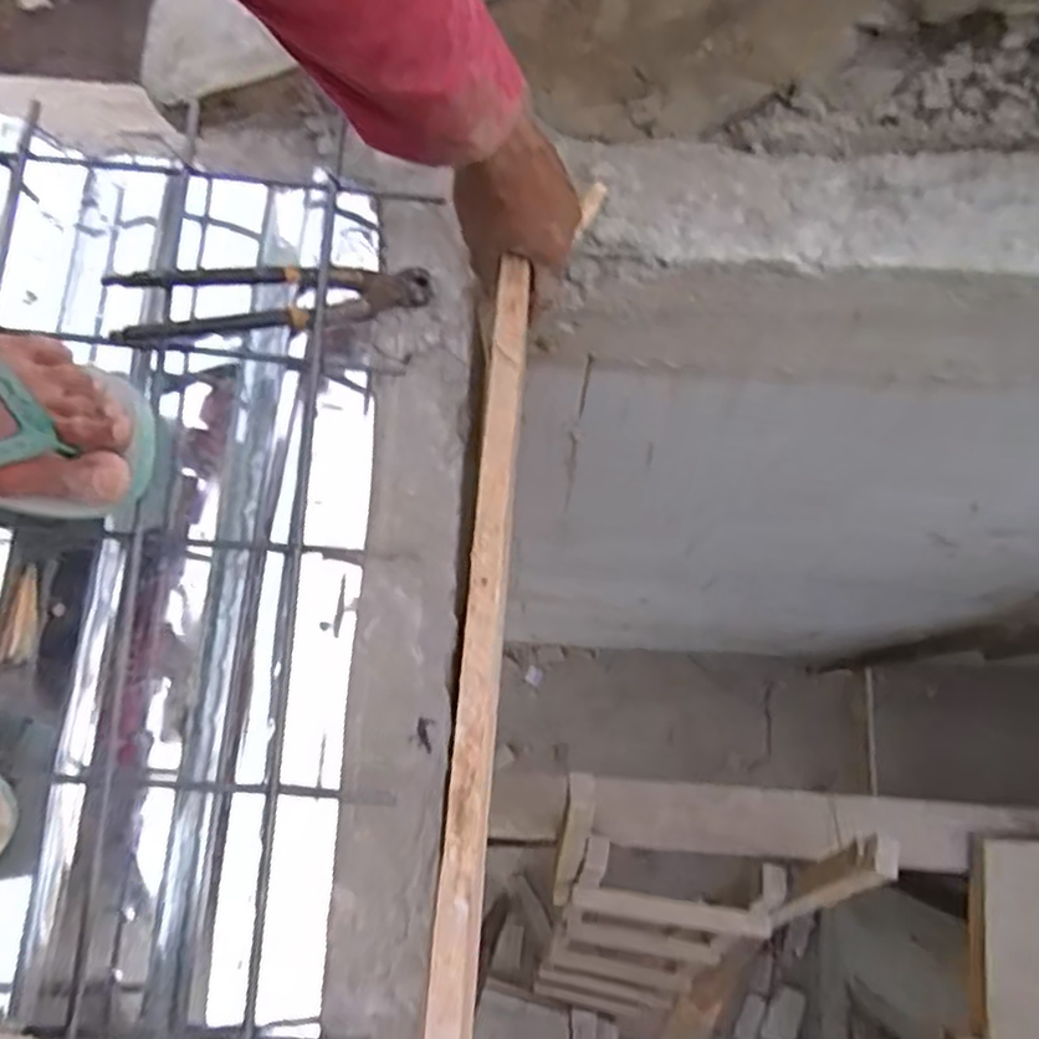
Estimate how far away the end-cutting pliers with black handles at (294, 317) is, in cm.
57.2
